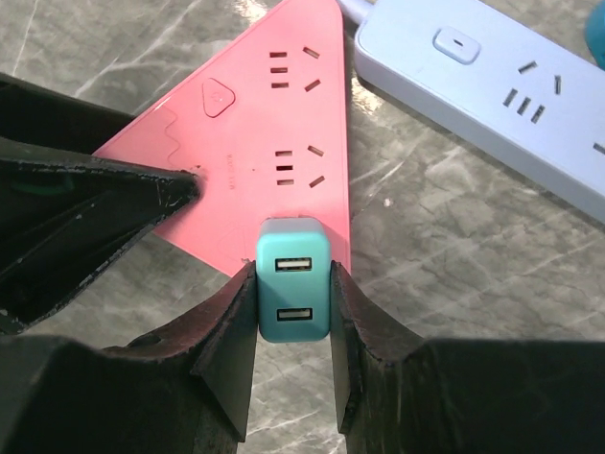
**Question:** Check which of the spot at (244, 194) and the teal plug at (293, 281) is farther from the camera. Tell me briefly.
**Answer:** The spot at (244, 194), I'd say.

**Question:** Check which of the spot at (482, 304) and the pink power strip at (272, 122) is farther from the camera. Tell me briefly.
**Answer:** The spot at (482, 304), I'd say.

**Question:** Check which of the spot at (566, 272) and the spot at (380, 322) is farther from the camera. Tell me briefly.
**Answer:** The spot at (566, 272), I'd say.

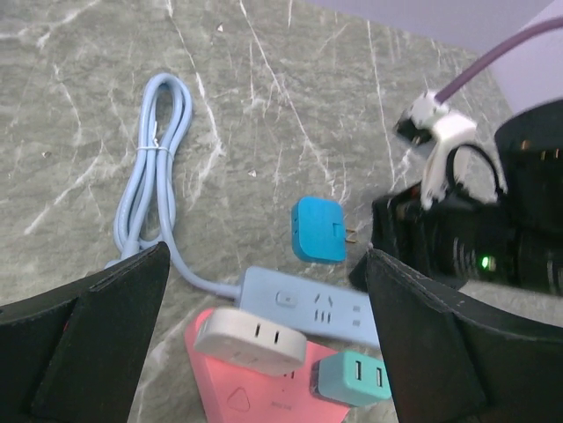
**Question:** Check which of the plug at (317, 229) and the teal USB adapter at (355, 377) is farther from the camera. Tell me briefly.
**Answer:** The plug, I'd say.

**Question:** Check which of the strip at (312, 305) and the pink triangular socket block at (256, 397) is farther from the camera. Tell me briefly.
**Answer:** The strip, I'd say.

**Question:** Check which of the white adapter at (252, 341) and the spot at (106, 111) is farther from the camera. Tell me briefly.
**Answer:** The spot at (106, 111), I'd say.

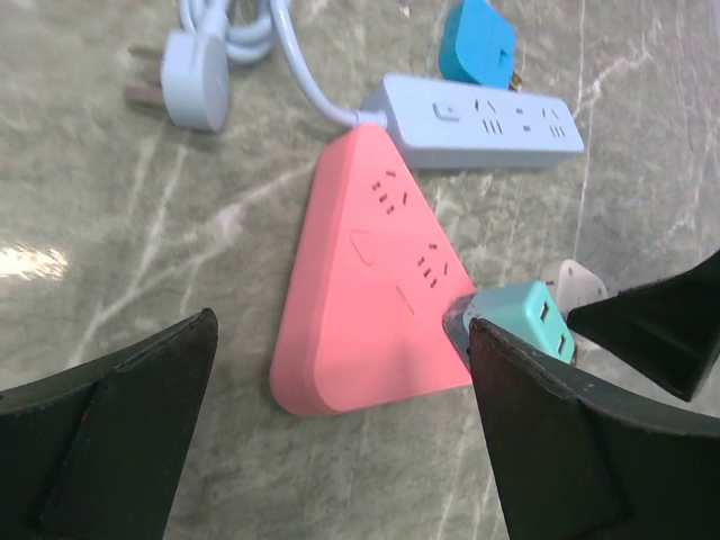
**Question:** Check which of the pink socket block at (371, 280) and the pale blue power strip at (484, 118) is farther from the camera. Tell me briefly.
**Answer:** The pale blue power strip, I'd say.

**Question:** Check which of the spot at (610, 476) and the spot at (232, 372) is farther from the camera. Tell me briefly.
**Answer:** The spot at (232, 372), I'd say.

**Question:** Check which of the spot at (209, 505) and the spot at (578, 35) is farther from the camera. Tell me briefly.
**Answer:** The spot at (578, 35), I'd say.

